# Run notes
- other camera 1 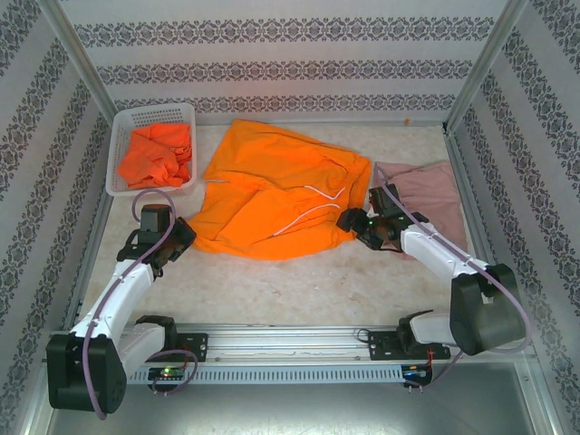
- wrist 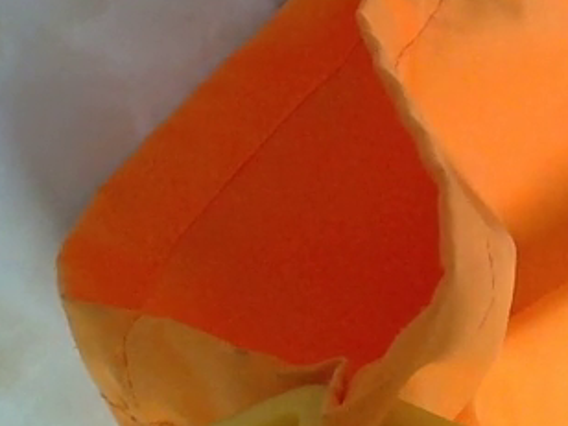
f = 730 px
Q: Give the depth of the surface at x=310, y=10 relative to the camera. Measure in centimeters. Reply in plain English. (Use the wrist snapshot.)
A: Looking through the camera, the surface at x=310, y=10 is about 18.5 centimetres away.
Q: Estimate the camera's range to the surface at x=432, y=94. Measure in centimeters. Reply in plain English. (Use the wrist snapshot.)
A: Looking through the camera, the surface at x=432, y=94 is about 20.1 centimetres away.
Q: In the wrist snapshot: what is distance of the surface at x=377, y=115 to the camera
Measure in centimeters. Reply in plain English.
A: The surface at x=377, y=115 lies at roughly 19.1 centimetres from the camera.
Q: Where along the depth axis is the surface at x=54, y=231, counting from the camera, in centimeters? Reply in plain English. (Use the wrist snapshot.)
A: From where the picture was taken, the surface at x=54, y=231 is about 16.2 centimetres away.
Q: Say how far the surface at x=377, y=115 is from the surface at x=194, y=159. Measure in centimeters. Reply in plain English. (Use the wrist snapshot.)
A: The distance separating the surface at x=377, y=115 and the surface at x=194, y=159 is roughly 5.0 centimetres.
